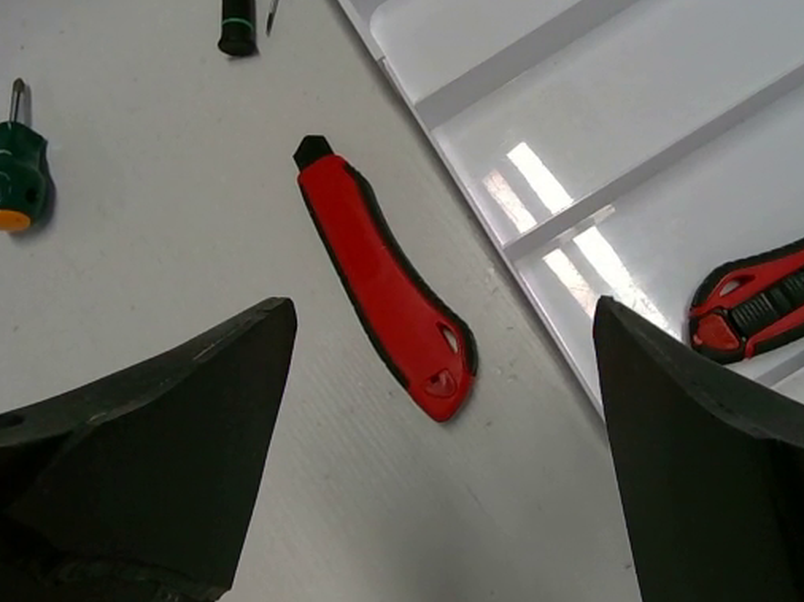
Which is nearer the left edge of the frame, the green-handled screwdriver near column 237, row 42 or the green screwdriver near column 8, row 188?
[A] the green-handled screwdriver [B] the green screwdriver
B

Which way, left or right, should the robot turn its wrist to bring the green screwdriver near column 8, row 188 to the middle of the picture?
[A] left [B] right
A

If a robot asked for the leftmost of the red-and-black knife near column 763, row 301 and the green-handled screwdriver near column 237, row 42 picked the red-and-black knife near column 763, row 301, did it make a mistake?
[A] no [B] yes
B

